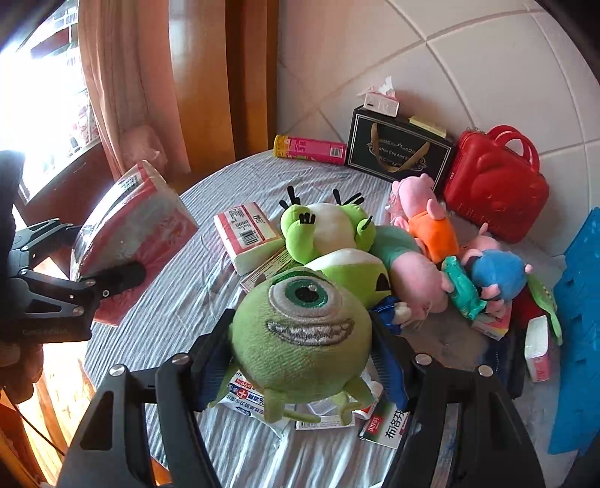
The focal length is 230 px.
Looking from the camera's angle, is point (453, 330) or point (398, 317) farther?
point (453, 330)

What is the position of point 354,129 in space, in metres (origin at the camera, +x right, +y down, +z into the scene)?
(0.147, -0.336, 0.544)

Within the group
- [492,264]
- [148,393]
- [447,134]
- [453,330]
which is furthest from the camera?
[447,134]

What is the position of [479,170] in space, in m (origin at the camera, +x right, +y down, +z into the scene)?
(0.429, -0.199, 0.399)

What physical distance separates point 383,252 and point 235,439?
34.7 cm

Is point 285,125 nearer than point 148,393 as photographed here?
No

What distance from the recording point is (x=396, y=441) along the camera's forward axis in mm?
206

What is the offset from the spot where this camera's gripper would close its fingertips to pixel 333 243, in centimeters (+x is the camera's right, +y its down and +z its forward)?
(4.7, -5.2, 20.2)

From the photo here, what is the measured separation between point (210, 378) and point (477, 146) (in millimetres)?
619

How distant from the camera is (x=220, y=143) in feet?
2.489

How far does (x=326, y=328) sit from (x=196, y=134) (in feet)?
3.141

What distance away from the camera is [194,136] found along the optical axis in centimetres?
78.9

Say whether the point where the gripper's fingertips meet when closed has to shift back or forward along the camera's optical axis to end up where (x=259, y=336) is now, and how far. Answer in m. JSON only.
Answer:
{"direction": "back", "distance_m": 0.045}

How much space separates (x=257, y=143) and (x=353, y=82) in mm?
395

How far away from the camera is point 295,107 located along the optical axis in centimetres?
69.1

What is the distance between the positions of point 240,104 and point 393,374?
0.835m

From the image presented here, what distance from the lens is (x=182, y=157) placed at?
3.603ft

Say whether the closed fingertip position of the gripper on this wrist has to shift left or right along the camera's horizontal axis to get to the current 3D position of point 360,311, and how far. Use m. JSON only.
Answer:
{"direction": "right", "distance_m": 0.026}

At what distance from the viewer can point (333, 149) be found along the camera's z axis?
0.601 meters

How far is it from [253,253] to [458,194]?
518 millimetres

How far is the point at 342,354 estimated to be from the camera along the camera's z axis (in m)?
0.082

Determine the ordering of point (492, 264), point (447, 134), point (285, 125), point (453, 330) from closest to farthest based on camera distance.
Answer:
point (492, 264) → point (453, 330) → point (447, 134) → point (285, 125)

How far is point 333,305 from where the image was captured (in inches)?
3.76

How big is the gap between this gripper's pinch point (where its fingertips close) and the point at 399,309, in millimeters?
175

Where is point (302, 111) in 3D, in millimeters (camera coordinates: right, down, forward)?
(10, -494, 692)

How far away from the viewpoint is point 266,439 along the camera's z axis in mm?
226

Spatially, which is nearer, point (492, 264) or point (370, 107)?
point (492, 264)
